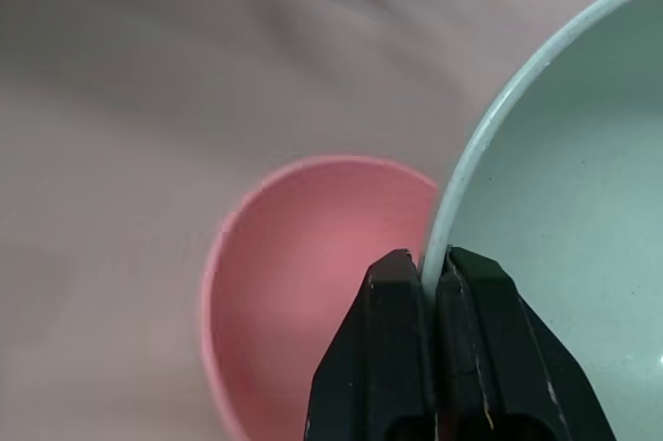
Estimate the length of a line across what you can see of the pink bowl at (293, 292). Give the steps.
True span ≈ 12.5 cm
Endpoints: (225, 424), (364, 157)
Apparent span = √((364 - 225)² + (424 - 157)²) = 301 px
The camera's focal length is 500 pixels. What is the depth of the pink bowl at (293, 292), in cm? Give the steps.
Distance from the camera = focal length · true span / apparent span = 500 · 12.5 / 301 = 20.8 cm
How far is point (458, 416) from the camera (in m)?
0.06
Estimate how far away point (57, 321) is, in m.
0.17
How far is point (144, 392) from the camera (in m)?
0.17
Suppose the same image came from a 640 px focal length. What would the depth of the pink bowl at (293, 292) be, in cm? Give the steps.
Distance from the camera = focal length · true span / apparent span = 640 · 12.5 / 301 = 26.6 cm
